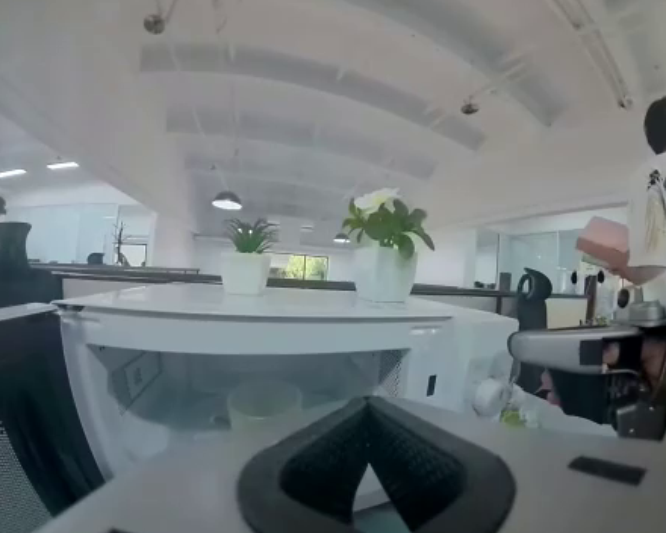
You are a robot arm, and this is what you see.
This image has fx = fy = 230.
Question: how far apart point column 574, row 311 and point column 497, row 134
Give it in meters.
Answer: 3.048 m

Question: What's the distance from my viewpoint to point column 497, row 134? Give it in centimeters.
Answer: 276.5 cm

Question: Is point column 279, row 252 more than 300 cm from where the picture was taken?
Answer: yes

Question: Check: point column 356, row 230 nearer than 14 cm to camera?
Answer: no

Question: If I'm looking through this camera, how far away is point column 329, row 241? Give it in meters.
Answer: 5.700 m

